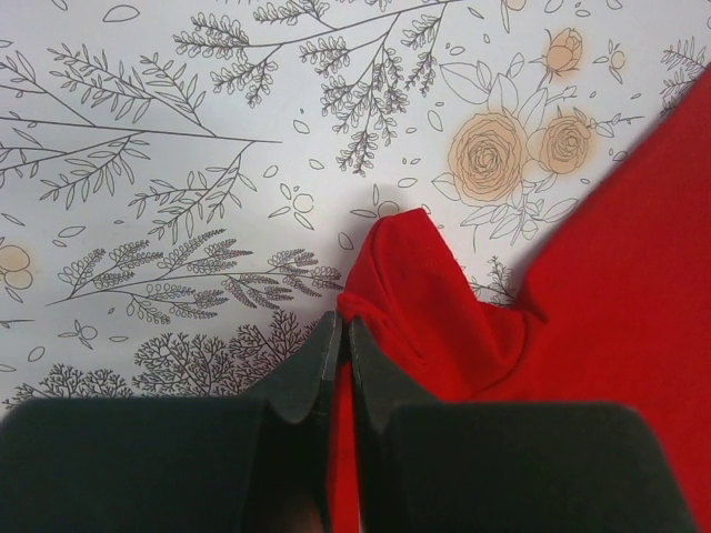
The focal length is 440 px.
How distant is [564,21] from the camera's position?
185mm

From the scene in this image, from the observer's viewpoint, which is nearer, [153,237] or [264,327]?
[153,237]

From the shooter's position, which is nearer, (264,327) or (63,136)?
(63,136)

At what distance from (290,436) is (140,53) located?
15.2 centimetres

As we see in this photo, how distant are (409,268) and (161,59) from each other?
0.12 meters

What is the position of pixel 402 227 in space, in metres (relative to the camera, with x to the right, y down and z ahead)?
(0.022, -0.017, 0.169)

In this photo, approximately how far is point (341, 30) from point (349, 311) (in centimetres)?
10.5

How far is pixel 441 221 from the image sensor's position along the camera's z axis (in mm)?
194

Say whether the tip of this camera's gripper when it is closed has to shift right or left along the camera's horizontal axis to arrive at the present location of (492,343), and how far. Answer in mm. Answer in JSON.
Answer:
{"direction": "right", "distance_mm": 64}

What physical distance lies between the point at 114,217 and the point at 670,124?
0.25 m

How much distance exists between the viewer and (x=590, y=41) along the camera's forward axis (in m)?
0.19

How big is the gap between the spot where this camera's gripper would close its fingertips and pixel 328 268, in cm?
4.1

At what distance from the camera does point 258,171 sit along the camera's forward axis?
0.17 m

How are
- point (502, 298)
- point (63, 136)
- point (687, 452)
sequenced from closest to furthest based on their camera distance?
point (63, 136) → point (502, 298) → point (687, 452)

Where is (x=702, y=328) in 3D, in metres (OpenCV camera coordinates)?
(0.211, 0.034, 0.255)

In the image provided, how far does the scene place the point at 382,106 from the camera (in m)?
0.17

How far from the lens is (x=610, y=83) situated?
199 mm

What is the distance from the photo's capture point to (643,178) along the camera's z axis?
0.21 metres

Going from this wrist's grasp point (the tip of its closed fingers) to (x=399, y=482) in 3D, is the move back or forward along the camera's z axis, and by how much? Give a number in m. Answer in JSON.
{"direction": "back", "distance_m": 0.119}

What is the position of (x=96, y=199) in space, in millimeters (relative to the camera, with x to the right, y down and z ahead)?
(-90, -26, 155)

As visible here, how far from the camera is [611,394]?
24.6 cm

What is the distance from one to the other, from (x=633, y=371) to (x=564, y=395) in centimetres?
5.1

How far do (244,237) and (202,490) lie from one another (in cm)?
15.0

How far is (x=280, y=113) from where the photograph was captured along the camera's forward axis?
16.4 centimetres

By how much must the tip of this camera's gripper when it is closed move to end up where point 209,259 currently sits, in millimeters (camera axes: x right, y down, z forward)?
(-53, -22, 22)

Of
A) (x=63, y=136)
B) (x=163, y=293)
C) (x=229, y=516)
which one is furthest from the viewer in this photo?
(x=163, y=293)
